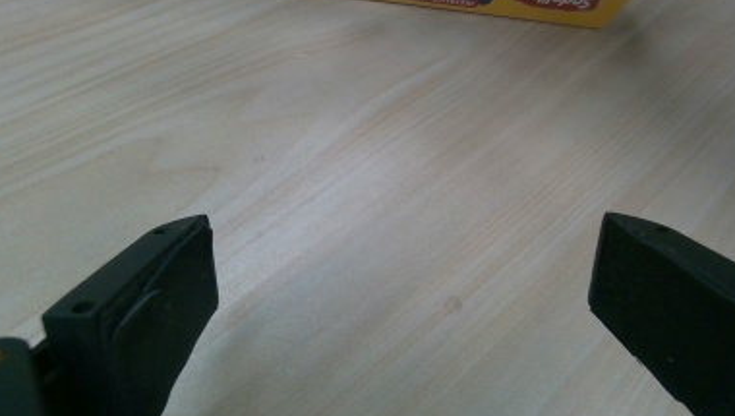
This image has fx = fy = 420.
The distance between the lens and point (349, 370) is 13 cm.
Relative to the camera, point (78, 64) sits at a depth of 15 cm.
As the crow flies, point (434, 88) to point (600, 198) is 8 cm.
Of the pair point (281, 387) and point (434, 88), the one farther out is point (434, 88).
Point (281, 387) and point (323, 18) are 15 cm apart.
